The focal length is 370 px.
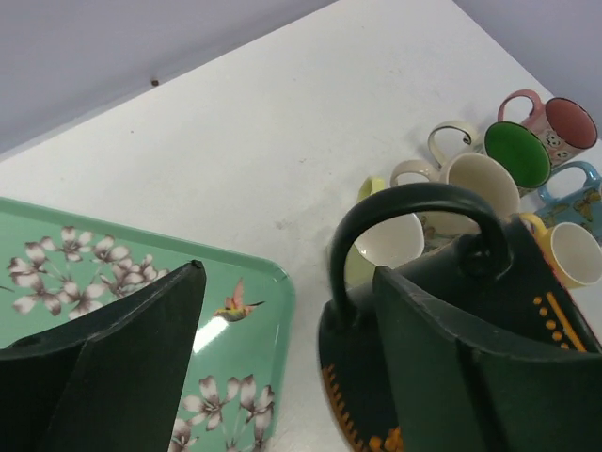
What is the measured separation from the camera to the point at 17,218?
395 mm

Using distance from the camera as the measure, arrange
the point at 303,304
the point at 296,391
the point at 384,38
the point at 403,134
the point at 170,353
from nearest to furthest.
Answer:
the point at 170,353 → the point at 296,391 → the point at 303,304 → the point at 403,134 → the point at 384,38

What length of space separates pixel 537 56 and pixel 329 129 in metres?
0.517

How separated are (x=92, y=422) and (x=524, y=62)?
0.940 meters

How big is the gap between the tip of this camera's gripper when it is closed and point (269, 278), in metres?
0.298

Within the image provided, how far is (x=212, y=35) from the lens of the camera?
0.522m

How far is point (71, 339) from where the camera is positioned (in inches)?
2.98

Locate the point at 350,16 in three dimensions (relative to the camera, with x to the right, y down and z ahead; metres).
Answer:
(0.091, -0.380, 0.652)

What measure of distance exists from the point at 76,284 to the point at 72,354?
374 mm

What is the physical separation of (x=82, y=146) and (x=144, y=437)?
44.2 centimetres

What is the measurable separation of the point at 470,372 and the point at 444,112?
643 millimetres

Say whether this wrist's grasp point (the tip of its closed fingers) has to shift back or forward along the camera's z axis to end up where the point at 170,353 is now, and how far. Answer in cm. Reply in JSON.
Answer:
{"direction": "back", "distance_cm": 3.4}

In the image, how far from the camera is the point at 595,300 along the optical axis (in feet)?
1.842

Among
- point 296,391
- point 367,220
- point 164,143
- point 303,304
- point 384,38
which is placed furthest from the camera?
point 384,38

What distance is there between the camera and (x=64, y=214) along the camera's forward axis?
15.76 inches

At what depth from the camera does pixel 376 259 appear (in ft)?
1.215

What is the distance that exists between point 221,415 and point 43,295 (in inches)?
8.66

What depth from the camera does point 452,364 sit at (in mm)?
72

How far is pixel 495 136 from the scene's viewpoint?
51.2cm

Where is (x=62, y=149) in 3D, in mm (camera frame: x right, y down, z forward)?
(-283, -97, 438)

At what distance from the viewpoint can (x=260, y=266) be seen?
17.30 inches

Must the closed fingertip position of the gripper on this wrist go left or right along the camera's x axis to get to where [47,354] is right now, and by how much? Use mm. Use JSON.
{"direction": "left", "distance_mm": 38}

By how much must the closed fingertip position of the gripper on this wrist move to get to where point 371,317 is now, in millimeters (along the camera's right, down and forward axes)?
(38, 23, 19)

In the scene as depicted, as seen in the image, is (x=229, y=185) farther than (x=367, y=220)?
Yes

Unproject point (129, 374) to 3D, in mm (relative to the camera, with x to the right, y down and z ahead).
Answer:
(-41, 35, 88)

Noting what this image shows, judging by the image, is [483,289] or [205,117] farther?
[205,117]

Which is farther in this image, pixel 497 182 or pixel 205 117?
pixel 205 117
